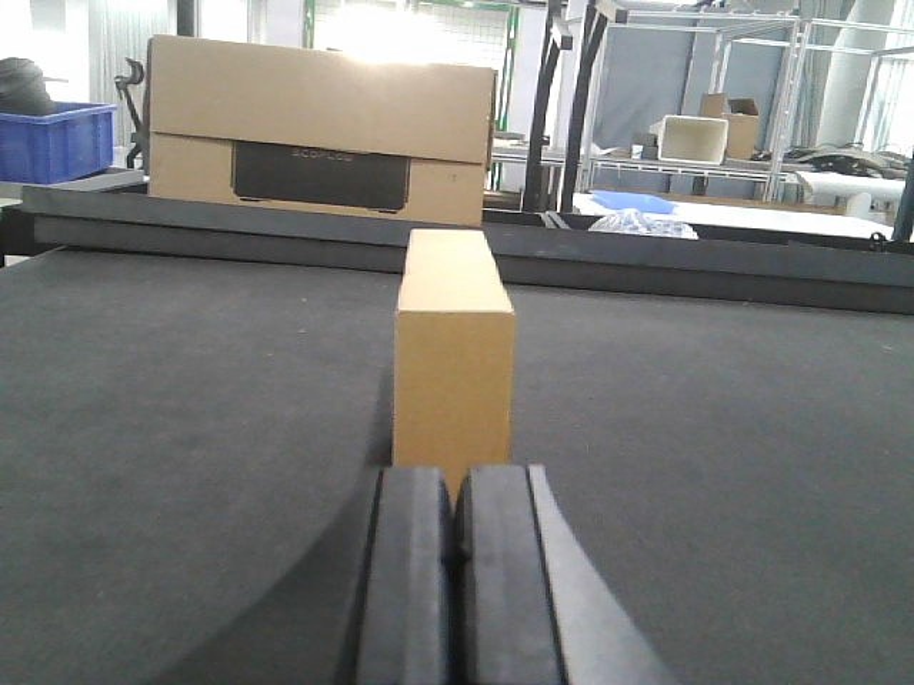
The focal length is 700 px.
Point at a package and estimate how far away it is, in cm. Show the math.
Location: (254, 124)
Endpoints: (149, 114), (489, 147)
Size in pixels = √((489 − 149)² + (147 − 114)²) = 342 px
True size ≈ 47.6 cm
Depth = focal length × true size / size in pixels = 700 × 47.6 / 342 = 97.4 cm
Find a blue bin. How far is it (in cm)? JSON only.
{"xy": [62, 146], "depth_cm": 171.9}
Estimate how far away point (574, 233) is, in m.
1.01
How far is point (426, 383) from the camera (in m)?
0.33
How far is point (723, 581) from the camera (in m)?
0.40
